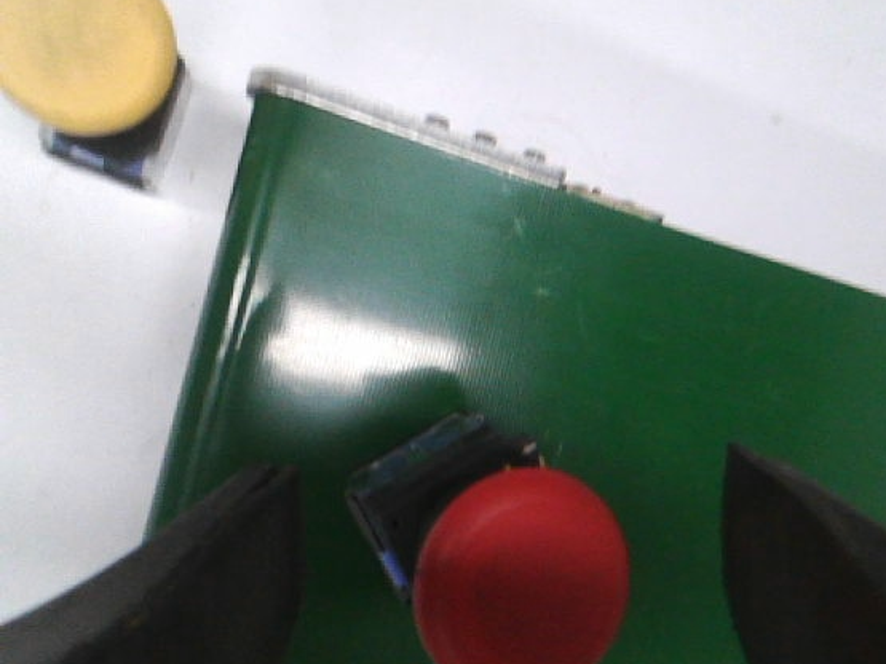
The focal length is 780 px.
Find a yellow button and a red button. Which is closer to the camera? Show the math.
Yellow button: at (87, 50), depth ≈ 16.9 cm
Red button: at (519, 599), depth ≈ 12.8 cm
Compare the depths: 12.8 < 16.9
Answer: red button
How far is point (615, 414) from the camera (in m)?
0.218
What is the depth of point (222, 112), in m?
0.244
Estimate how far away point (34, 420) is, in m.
0.232
